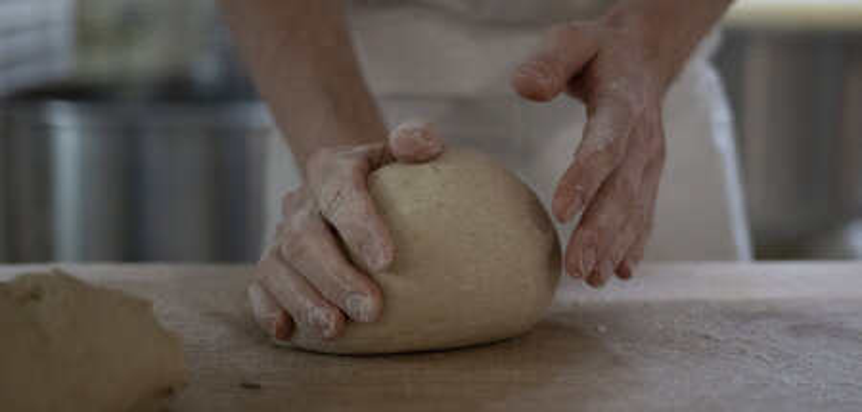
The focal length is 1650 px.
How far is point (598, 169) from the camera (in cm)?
121.2
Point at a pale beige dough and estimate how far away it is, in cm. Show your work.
Position in the image: (454, 259)
Opposite edges: (345, 353), (525, 186)
Apparent size = √((525 - 345)² + (353 - 186)²) = 246 px
Real size ≈ 18.0 cm
Distance from the camera = focal length · real size / apparent size = 1650 · 18.0 / 246 = 120.7 cm
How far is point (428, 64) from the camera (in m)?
1.631
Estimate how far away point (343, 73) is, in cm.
139.7
